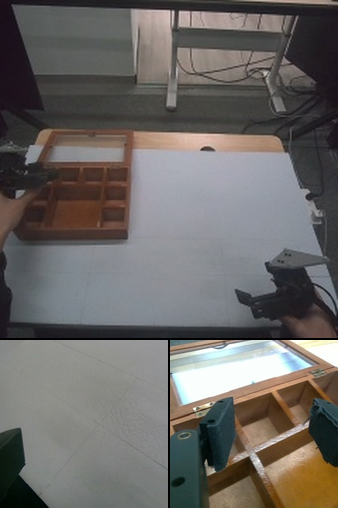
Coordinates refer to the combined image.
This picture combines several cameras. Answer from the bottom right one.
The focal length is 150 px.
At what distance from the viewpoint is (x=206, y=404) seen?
179 millimetres

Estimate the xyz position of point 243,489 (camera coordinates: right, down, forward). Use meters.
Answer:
(-0.012, 0.076, 0.177)

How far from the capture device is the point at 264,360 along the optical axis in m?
0.304

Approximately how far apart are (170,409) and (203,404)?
1.38 inches

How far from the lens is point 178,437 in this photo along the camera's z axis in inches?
3.06

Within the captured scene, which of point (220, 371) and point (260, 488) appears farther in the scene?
point (220, 371)

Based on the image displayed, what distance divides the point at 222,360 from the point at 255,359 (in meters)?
0.062

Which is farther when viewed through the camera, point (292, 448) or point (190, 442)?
point (292, 448)

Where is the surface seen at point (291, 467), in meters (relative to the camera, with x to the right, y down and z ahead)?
(0.049, 0.056, 0.196)

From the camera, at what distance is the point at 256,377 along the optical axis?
276 millimetres

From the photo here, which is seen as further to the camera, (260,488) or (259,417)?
(259,417)

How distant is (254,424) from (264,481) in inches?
4.01

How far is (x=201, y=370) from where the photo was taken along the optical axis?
269 mm

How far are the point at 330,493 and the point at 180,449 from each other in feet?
0.617

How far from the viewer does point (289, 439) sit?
0.568 ft

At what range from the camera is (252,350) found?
31.6cm

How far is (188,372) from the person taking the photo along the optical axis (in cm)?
26.2

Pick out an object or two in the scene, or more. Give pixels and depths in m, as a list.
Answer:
- cross dividers (254, 455): 0.148 m
- hinges (201, 406): 0.176 m
